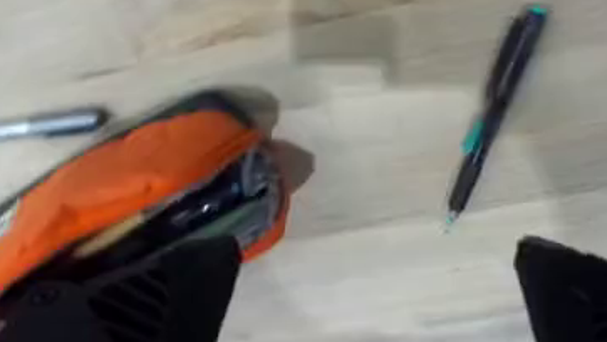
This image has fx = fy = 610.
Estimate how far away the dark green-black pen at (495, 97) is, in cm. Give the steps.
Actual size ≈ 13.0 cm
Edges: (448, 206), (537, 3)
Apparent size = √((537 - 448)² + (206 - 3)²) = 222 px
Distance = focal length · actual size / apparent size = 610 · 13.0 / 222 = 35.7 cm
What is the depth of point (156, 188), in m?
0.29
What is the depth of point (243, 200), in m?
0.35
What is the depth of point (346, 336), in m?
0.46
